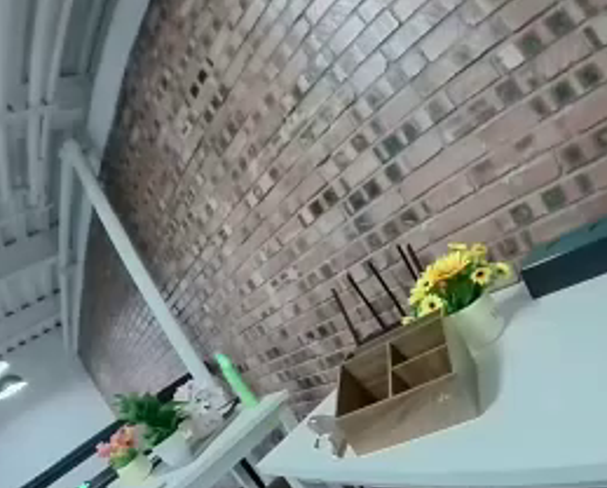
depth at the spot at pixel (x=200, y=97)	1.30 m
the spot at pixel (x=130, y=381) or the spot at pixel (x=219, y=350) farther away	the spot at pixel (x=130, y=381)
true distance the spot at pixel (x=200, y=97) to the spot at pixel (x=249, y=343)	1.05 m
